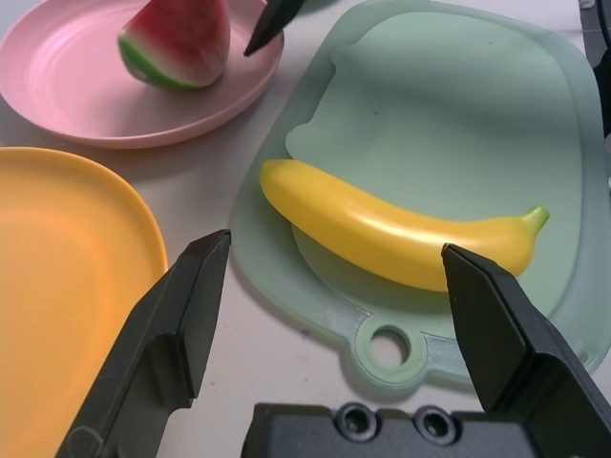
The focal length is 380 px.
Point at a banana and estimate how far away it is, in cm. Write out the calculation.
Location: (393, 242)
Edges: (275, 208), (531, 256)
Apparent size = sqrt((531 - 275)^2 + (256 - 208)^2) = 260 px
True size ≈ 13.8 cm
Depth = focal length * true size / apparent size = 380 * 13.8 / 260 = 20.2 cm
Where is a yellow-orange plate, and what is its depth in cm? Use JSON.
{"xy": [83, 250], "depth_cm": 21.1}
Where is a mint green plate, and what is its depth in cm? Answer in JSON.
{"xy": [459, 114], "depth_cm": 27.8}
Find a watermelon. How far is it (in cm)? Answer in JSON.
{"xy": [175, 43], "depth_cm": 22.9}
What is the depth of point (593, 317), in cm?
19.9
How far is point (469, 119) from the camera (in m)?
0.276
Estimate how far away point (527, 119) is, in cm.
27.6
